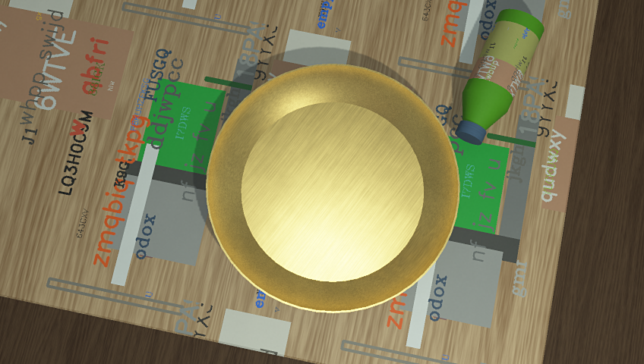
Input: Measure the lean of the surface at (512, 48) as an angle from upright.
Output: 87 deg.
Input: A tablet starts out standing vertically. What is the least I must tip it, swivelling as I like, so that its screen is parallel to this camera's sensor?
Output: 79 deg.
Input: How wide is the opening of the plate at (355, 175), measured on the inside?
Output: 26 cm.
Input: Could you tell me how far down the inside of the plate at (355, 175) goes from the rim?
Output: 3 cm.
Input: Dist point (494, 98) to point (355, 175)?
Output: 16 cm.
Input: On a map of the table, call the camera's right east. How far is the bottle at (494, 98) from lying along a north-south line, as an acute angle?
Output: 26 deg.
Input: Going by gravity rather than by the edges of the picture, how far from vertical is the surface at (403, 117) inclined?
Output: 51 deg.
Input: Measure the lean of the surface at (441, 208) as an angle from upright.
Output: 47 deg.
